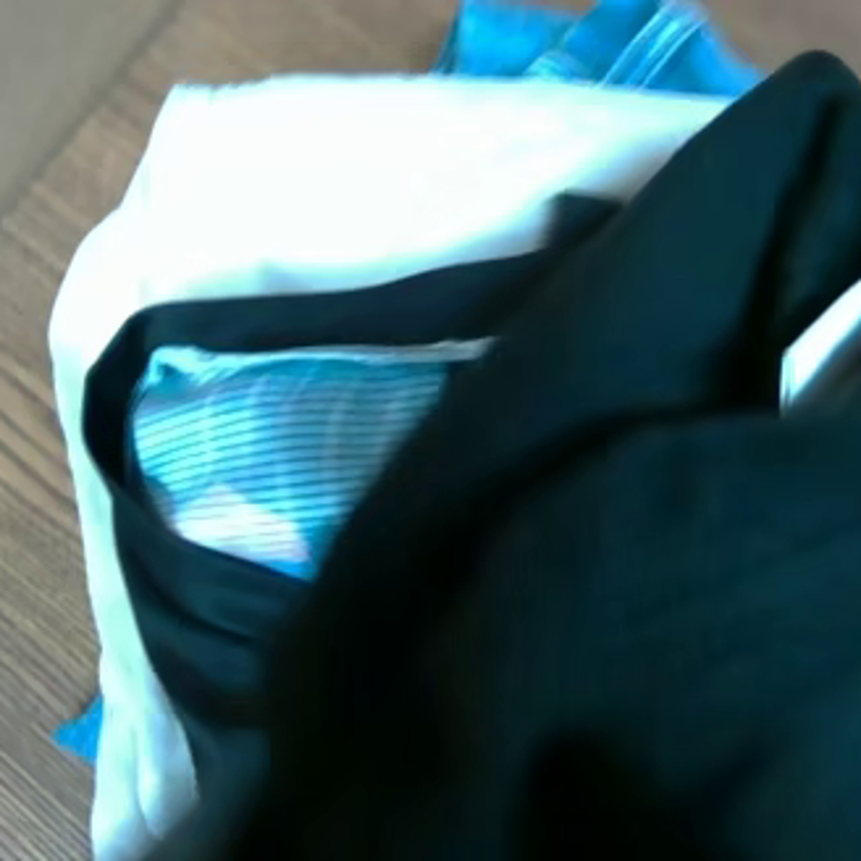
vertical offset, wrist-cam image, gripper line to the white garment at (324, 182)
Use millimeters.
Up 45mm
How much approach distance remains between the fingertips and the white garment at (324, 182)? Use millimeters.
Around 146mm
My fingers vs the white garment at (324, 182): how far apart, left to right? Use millimeters.
Left 28mm
